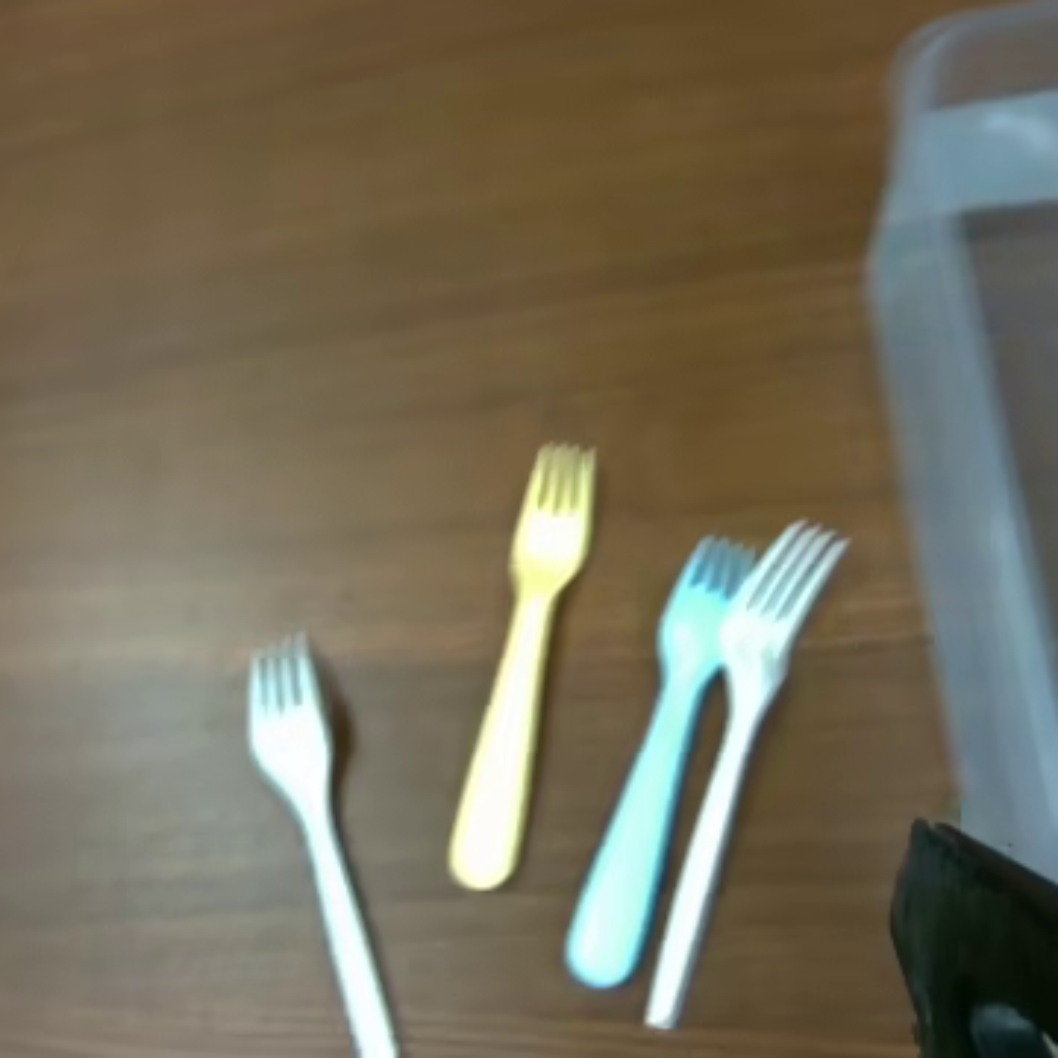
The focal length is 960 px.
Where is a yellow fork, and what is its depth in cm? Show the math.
Position in the image: (527, 674)
Edge pixels: (479, 887), (571, 444)
Span in pixels = √((571 - 479)² + (887 - 444)²) = 452 px
True span ≈ 16.6 cm
Distance = focal length × true span / span in pixels = 960 × 16.6 / 452 = 35.3 cm
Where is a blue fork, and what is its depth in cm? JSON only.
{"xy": [648, 768], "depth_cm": 32.7}
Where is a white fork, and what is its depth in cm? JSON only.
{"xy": [312, 839], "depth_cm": 34.0}
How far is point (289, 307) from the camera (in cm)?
42.4
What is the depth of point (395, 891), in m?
0.335
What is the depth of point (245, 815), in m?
0.355
